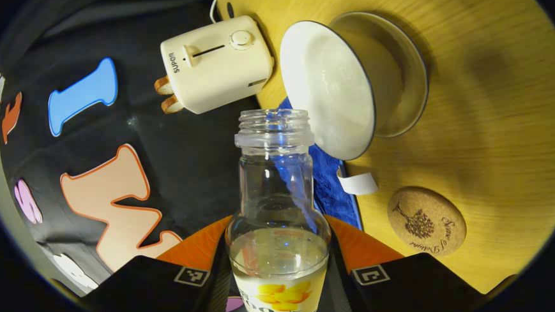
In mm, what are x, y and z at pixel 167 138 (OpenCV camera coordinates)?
(-260, -40, 429)

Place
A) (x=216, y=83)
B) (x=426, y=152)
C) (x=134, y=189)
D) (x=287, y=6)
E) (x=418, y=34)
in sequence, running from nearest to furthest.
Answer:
(x=418, y=34) < (x=426, y=152) < (x=287, y=6) < (x=216, y=83) < (x=134, y=189)

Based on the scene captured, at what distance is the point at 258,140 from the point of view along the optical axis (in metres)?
0.093

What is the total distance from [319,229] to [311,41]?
118 millimetres

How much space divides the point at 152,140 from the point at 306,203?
1.466 ft

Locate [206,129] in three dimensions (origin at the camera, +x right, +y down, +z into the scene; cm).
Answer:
(-16.8, -6.8, 45.8)

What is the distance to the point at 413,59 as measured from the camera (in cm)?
8.5

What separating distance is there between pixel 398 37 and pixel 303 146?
3.65 inches

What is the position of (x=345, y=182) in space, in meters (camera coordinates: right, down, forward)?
(0.081, 0.037, 0.234)

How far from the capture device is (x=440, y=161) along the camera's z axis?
0.115 metres

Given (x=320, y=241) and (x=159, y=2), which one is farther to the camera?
(x=159, y=2)

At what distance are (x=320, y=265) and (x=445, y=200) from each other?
11.7cm

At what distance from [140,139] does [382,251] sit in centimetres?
51.0

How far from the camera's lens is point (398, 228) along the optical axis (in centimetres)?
19.0

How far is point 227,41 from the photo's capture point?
24.9 centimetres

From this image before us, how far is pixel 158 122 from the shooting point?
1.387 ft

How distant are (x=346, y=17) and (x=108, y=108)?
1.837 feet

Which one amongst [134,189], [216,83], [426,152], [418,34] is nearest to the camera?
[418,34]

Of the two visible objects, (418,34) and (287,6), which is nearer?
(418,34)

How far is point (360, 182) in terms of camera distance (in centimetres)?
21.8

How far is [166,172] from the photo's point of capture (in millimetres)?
428

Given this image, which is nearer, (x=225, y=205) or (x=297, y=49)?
(x=297, y=49)

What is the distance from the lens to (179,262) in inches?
3.07
